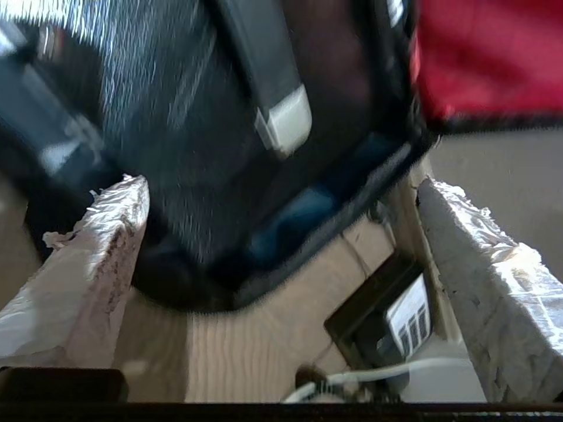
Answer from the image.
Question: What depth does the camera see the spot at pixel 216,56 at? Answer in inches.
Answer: about 7.0 inches

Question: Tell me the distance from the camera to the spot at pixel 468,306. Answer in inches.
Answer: about 3.7 inches

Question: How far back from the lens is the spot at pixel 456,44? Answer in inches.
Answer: about 9.0 inches

